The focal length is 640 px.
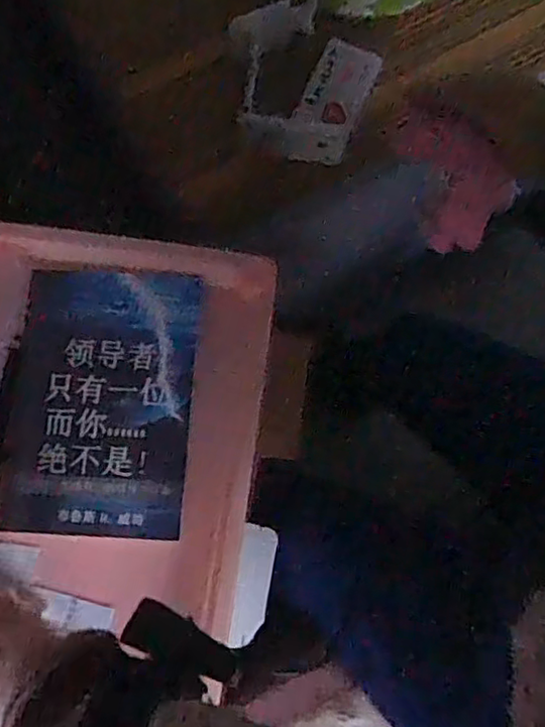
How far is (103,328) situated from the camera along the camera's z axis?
1.701 ft

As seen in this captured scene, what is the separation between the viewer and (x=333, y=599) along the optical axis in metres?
0.62

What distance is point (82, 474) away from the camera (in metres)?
0.49

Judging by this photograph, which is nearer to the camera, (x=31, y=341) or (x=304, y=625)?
(x=31, y=341)

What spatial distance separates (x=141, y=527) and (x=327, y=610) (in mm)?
229

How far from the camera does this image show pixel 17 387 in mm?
510

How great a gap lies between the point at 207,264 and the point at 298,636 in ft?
1.17

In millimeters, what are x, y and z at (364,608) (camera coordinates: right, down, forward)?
(88, 235, 616)

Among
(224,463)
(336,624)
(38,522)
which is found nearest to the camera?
(38,522)

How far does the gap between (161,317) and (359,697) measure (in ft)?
1.26

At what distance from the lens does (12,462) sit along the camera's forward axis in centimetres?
49.7

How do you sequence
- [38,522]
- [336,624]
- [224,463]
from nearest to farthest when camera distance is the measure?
1. [38,522]
2. [224,463]
3. [336,624]

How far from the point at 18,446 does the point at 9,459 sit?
0.01 m

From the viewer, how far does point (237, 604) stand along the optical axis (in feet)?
1.96

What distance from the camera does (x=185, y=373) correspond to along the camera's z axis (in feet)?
1.70

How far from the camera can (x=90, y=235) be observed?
520mm

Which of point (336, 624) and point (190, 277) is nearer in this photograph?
point (190, 277)

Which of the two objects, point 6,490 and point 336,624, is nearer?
point 6,490

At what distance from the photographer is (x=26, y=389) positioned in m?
0.51

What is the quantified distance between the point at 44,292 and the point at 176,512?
0.679 feet

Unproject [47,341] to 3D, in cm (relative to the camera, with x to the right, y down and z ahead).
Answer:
(-18.1, -1.8, 51.7)

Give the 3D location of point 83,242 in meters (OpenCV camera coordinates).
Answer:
(-0.153, -0.098, 0.521)

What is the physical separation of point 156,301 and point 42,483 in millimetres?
166
